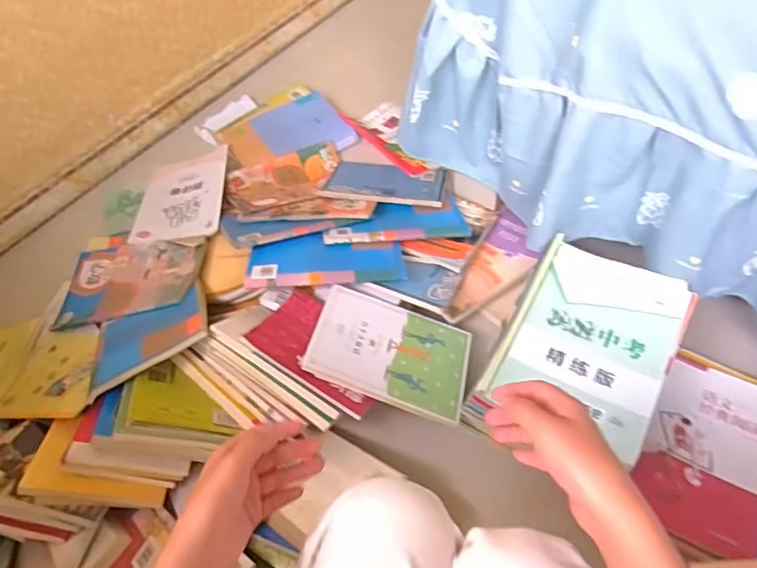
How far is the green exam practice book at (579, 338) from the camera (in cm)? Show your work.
Edges: (561, 234), (486, 434)
Physical size ≈ 29.9 cm
Size in the image = √((561 - 486)² + (434 - 234)²) = 214 px
Focal length ≈ 550 px
Depth = focal length · physical size / size in the image = 550 · 29.9 / 214 = 76.8 cm
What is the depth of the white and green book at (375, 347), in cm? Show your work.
Edges: (314, 327), (466, 382)
Physical size ≈ 24.2 cm
Size in the image = √((466 - 314)² + (382 - 327)²) = 162 px
Depth = focal length · physical size / size in the image = 550 · 24.2 / 162 = 82.2 cm
